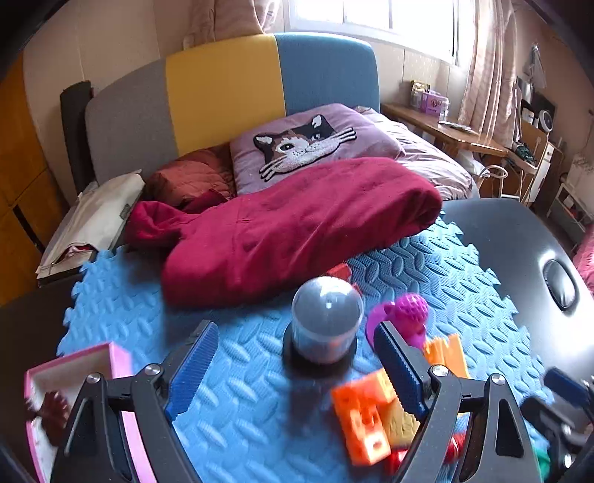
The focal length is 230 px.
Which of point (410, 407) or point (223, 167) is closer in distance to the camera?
point (410, 407)

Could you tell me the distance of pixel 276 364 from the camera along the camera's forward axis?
16.5 centimetres

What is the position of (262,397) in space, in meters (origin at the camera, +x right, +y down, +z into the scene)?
(-0.024, 0.103, 0.146)

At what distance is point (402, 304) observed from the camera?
149 millimetres

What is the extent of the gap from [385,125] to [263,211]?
0.489 metres

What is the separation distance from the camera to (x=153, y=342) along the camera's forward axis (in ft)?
0.570

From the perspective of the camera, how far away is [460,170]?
39.8 cm

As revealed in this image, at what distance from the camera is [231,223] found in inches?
9.11

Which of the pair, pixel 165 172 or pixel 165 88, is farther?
pixel 165 88

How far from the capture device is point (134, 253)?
0.829 ft

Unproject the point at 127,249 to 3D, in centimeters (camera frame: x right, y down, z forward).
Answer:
(-23.7, -1.4, 25.9)

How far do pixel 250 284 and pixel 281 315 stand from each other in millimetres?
38

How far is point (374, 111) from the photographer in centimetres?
63.7

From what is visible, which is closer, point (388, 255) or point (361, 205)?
point (361, 205)

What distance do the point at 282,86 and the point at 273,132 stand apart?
21.0 cm

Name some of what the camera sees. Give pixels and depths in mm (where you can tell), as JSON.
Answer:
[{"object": "blue mat", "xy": [237, 372], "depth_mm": 160}, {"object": "clear-domed canister", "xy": [326, 320]}]

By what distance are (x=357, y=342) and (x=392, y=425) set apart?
0.256 feet

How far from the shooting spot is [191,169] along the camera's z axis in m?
0.439
